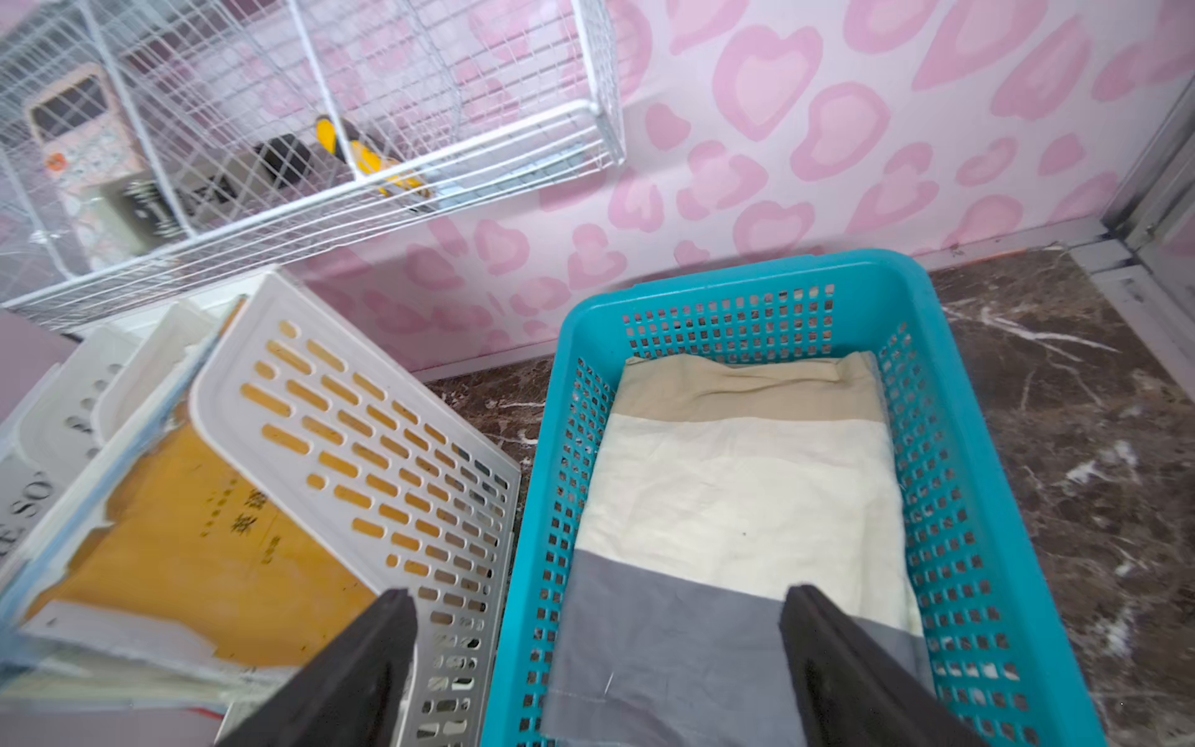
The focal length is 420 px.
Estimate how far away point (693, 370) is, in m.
0.356
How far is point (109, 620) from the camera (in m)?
0.175
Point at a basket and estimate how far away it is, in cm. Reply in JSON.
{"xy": [744, 271], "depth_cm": 32.6}
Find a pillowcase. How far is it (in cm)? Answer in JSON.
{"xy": [730, 505], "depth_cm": 29.0}
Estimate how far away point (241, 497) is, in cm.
22.3
